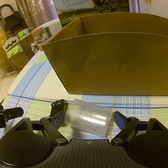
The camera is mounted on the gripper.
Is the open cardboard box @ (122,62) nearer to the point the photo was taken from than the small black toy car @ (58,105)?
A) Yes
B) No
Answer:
A
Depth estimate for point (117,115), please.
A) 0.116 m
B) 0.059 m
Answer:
A
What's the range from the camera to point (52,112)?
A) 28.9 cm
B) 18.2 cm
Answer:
B
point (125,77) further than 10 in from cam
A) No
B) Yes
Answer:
A
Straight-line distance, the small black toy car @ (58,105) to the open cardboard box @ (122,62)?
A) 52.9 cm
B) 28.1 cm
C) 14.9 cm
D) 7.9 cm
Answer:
C
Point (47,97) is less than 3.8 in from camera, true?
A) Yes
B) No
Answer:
B
